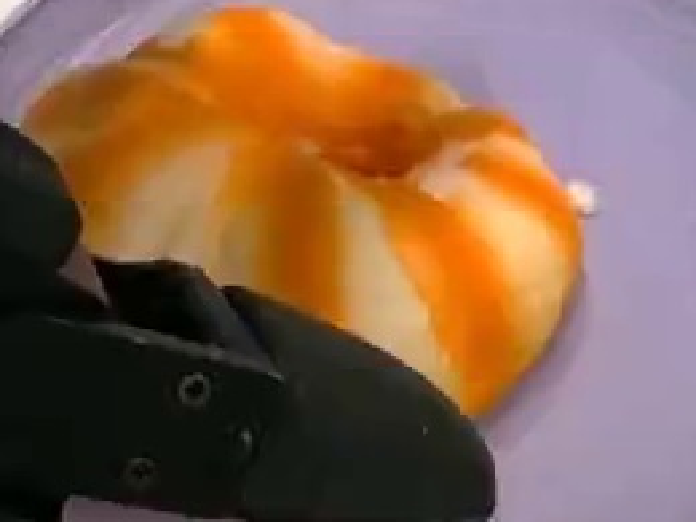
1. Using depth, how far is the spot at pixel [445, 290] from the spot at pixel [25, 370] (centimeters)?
8.8
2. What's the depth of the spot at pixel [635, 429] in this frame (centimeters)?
18.2
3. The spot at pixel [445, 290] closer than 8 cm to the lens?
No
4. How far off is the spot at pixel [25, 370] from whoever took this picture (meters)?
0.093
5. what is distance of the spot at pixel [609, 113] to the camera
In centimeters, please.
21.9
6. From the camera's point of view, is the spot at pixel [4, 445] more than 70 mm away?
Yes
